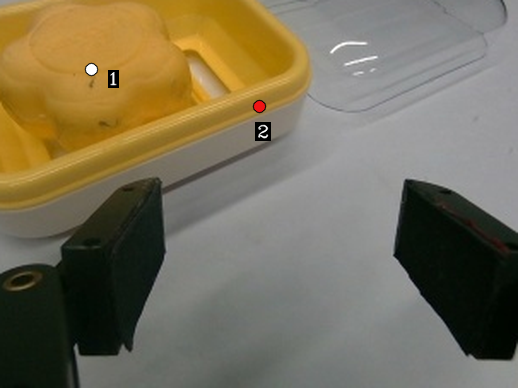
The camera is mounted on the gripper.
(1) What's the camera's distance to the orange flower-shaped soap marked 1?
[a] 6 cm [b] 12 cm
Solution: b
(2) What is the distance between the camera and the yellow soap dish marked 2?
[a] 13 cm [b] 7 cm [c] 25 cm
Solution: a
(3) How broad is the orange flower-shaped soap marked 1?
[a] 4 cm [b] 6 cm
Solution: b
